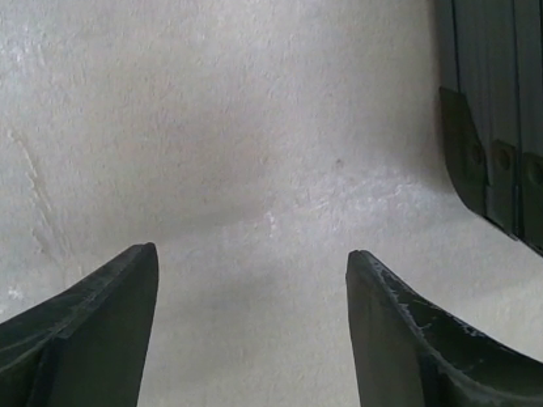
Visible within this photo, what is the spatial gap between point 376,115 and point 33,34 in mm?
112

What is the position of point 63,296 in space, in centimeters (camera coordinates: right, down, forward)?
(-3.9, 1.7, 10.7)

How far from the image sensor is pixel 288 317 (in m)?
0.211

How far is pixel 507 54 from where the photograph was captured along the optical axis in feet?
0.477

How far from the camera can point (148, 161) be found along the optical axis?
18.3 centimetres

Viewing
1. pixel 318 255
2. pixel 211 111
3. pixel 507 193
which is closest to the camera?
pixel 507 193

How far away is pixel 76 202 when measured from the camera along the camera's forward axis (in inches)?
7.18

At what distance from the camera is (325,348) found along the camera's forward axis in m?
0.219

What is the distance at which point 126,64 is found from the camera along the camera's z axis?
6.78 inches

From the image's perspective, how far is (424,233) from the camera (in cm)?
21.2

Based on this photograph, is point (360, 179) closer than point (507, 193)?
No

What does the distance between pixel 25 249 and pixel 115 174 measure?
1.49 inches

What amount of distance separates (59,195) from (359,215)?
0.102 meters

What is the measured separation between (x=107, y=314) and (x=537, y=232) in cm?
11.1

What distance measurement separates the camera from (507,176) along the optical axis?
6.23 inches

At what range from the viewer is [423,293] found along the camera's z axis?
22.1 centimetres

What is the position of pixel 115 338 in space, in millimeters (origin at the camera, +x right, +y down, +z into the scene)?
(-30, 26, 112)

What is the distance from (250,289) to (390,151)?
0.230 feet

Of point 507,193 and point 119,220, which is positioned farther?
point 119,220

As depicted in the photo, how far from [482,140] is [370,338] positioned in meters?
0.085

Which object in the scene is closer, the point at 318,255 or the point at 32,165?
the point at 32,165

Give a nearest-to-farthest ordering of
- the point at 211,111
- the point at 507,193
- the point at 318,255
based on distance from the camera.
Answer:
the point at 507,193, the point at 211,111, the point at 318,255

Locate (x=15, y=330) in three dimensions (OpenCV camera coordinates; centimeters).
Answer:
(-4.1, 2.0, 9.1)
